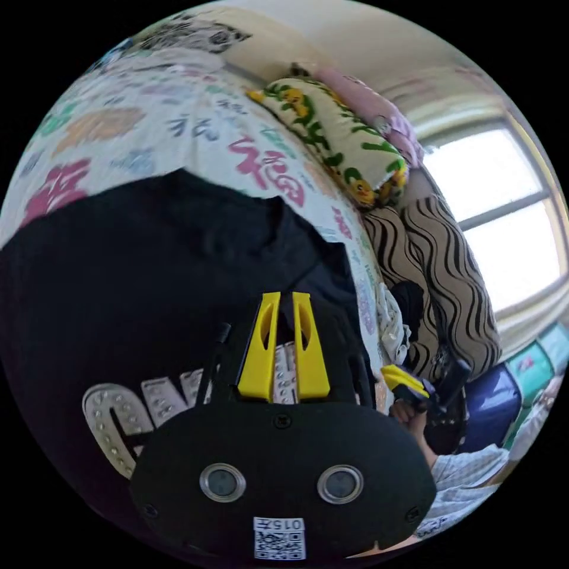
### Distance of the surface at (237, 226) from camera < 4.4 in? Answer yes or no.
no

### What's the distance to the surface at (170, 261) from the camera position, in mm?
173 mm

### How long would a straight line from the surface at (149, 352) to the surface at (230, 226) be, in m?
0.207 m

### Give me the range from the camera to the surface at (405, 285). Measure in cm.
80.6 cm

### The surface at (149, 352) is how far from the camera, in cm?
13.5 cm

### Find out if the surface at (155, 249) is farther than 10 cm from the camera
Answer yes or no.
yes

